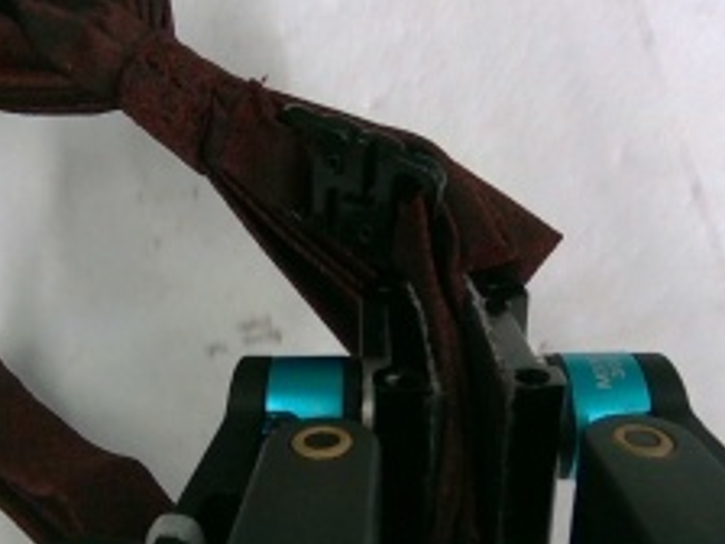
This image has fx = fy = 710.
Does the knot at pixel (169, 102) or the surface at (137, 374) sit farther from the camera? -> It's the surface at (137, 374).
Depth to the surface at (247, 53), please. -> About 0.169 m.
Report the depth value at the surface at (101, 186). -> Roughly 0.158 m.
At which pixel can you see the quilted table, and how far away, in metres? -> I can't spot any quilted table.
